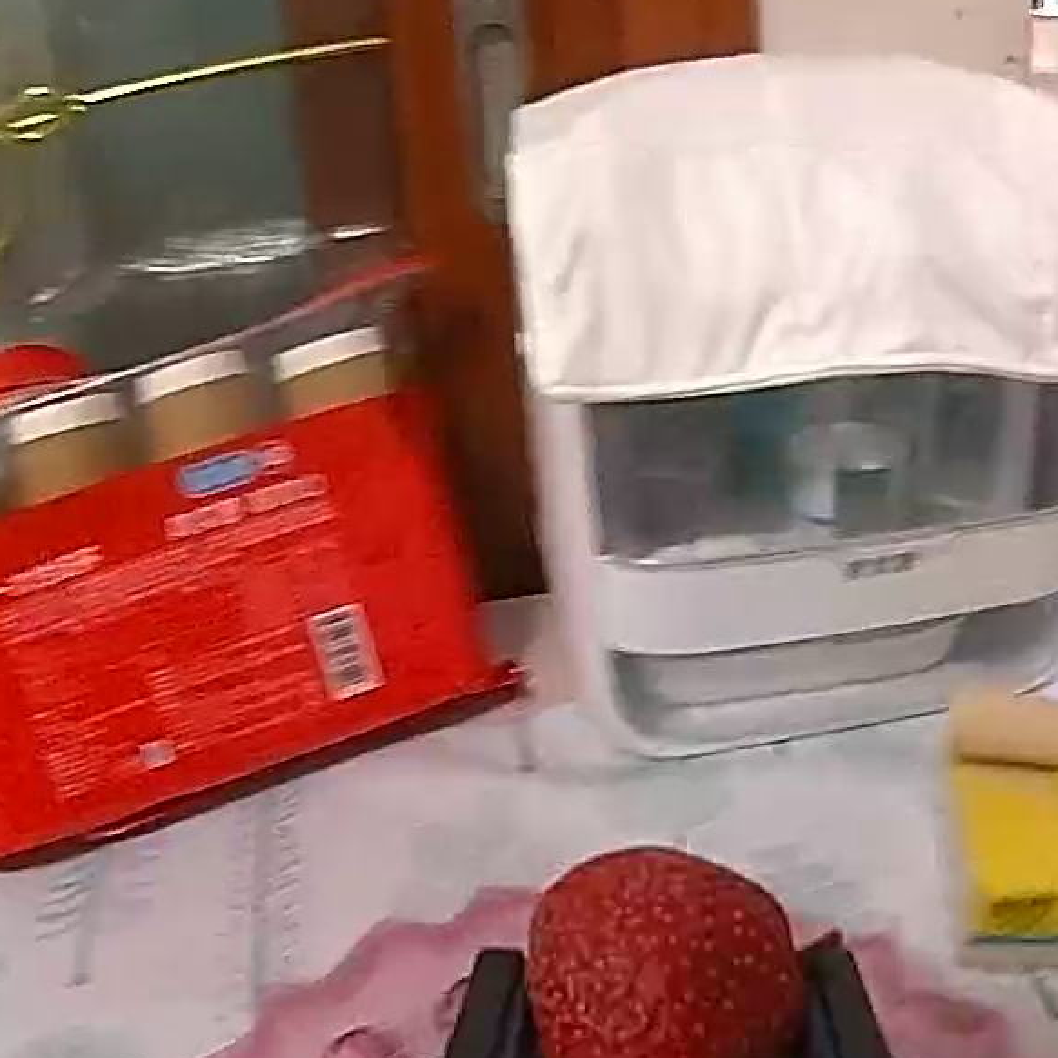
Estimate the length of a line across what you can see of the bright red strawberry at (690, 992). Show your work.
Actual size ~ 2.8 cm
Endpoints: (533, 1016), (800, 977)
Size in pixels = sqrt((800 - 533)**2 + (1016 - 977)**2) = 270 px
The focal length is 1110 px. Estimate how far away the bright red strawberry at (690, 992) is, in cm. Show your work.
Depth = focal length * actual size / size in pixels = 1110 * 2.8 / 270 = 11.5 cm
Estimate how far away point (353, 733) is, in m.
0.517
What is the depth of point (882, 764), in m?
0.513
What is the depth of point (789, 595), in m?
0.458
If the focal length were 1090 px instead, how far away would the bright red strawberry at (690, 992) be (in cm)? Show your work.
Depth = focal length * actual size / size in pixels = 1090 * 2.8 / 270 = 11.3 cm
